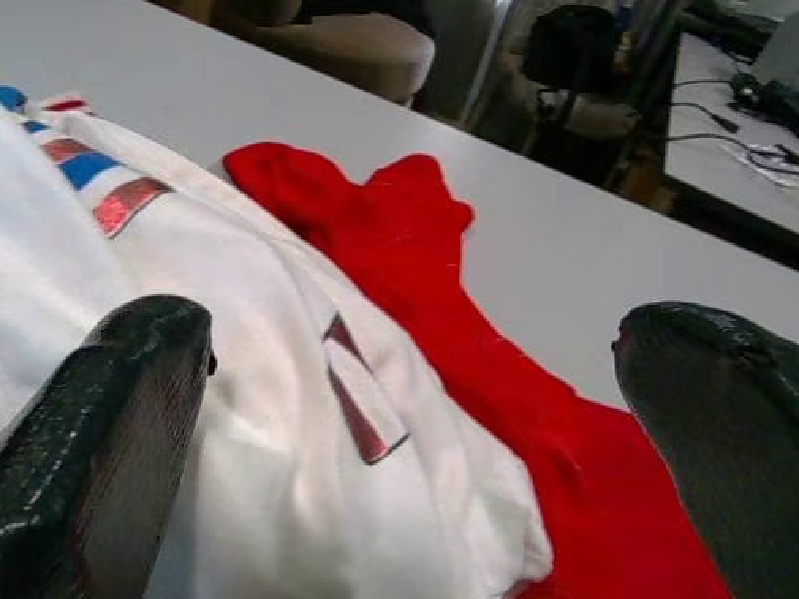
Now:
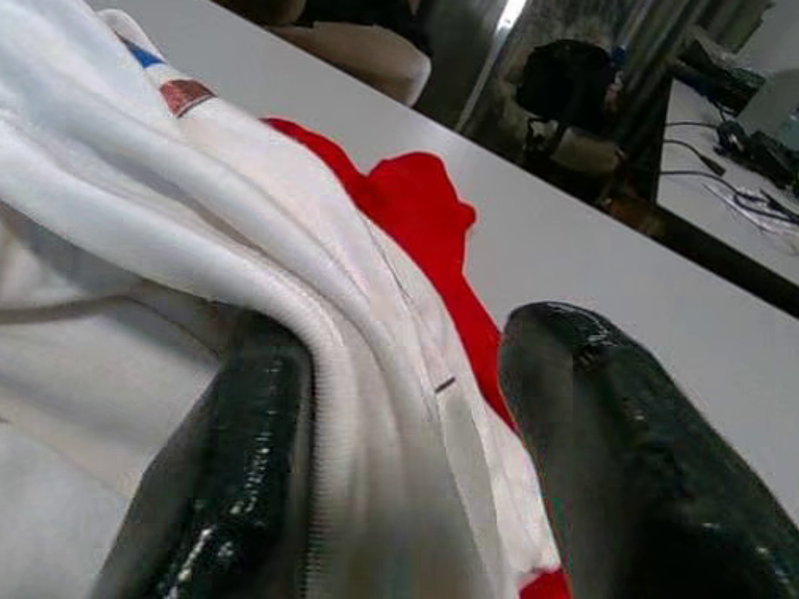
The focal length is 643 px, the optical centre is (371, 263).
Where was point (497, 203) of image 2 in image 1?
[498, 197]
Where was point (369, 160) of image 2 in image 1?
[365, 170]
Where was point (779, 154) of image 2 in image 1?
[796, 101]
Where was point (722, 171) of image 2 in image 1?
[735, 128]
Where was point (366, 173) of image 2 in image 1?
[361, 184]
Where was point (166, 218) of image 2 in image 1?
hidden
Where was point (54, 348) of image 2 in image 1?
hidden
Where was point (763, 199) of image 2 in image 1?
[779, 154]
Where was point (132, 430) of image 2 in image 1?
hidden
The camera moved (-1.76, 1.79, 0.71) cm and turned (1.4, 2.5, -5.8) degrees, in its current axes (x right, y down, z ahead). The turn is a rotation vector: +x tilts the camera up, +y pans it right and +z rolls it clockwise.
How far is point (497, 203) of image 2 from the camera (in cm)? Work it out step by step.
Match in image 1: (498, 197)
Lens distortion: small
Without the rotation = (498, 197) rotated by (-1.4, -2.5, 5.8) degrees = (474, 225)
Disparity in x = 474 - 497 = -23 px
Pixels from centre = 474 - 371 = 103 px
Depth = (focal length × move right - pixels from centre × move ahead) / disparity = (643 × (-1.76) - 103 × 0.71) / (-23) = (-1131.68 - 73.13) / (-23) = -1204.81 / (-23) = 52.4 cm
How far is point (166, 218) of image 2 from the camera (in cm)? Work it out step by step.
Match in image 1: hidden, so can't triangulate
Estimated depth ≈ 9.1 cm
